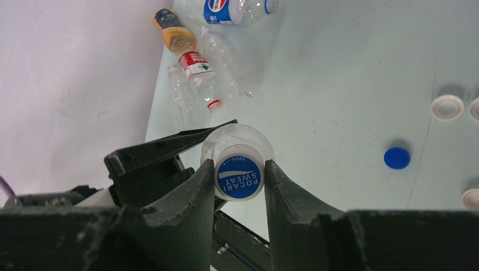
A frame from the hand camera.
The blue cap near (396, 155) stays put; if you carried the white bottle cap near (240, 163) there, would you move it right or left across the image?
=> right
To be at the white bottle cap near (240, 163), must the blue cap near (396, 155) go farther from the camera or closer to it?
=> closer
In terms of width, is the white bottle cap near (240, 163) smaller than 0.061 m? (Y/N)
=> Y
